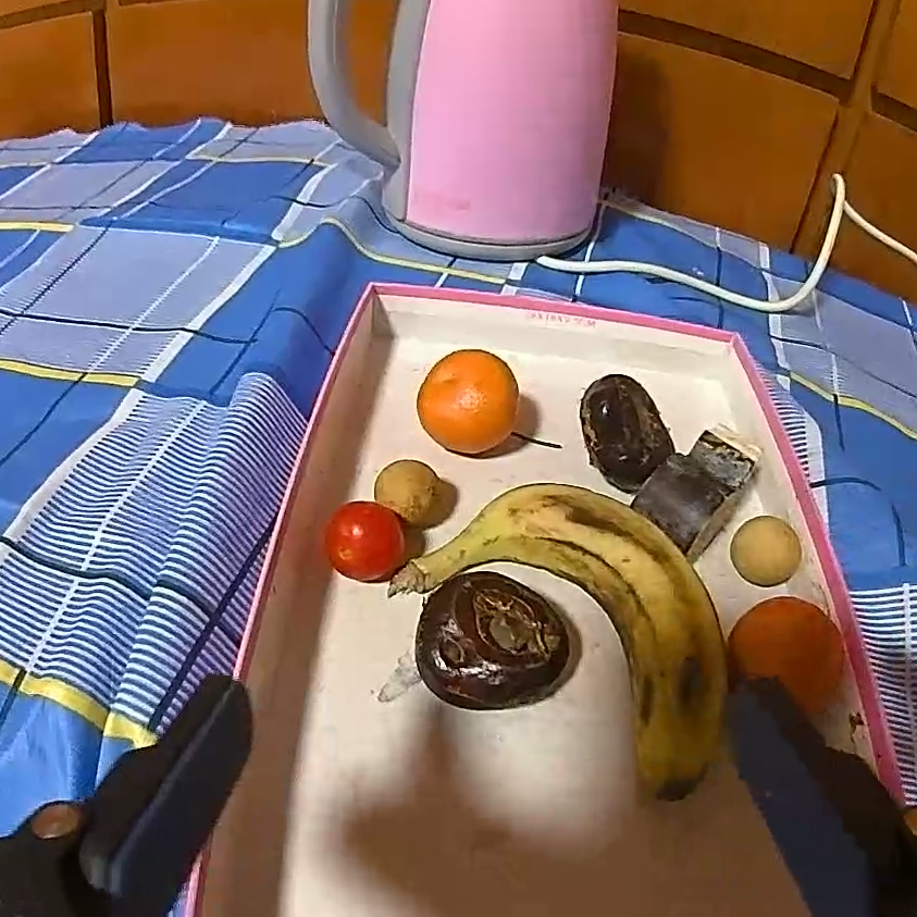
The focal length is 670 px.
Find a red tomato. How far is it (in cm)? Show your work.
Location: (364, 538)
Edges: (324, 541), (405, 541)
Size in the image = 405 - 324 = 81 px
True size ~ 2.6 cm
Depth = focal length * true size / size in the image = 670 * 2.6 / 81 = 21.5 cm
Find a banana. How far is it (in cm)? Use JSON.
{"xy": [589, 538], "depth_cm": 21.7}
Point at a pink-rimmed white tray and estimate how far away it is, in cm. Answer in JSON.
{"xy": [419, 877], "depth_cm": 15.7}
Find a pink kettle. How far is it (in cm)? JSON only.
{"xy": [492, 135], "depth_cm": 34.1}
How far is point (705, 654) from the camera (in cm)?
18.6
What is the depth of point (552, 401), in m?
0.303
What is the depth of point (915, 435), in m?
0.347
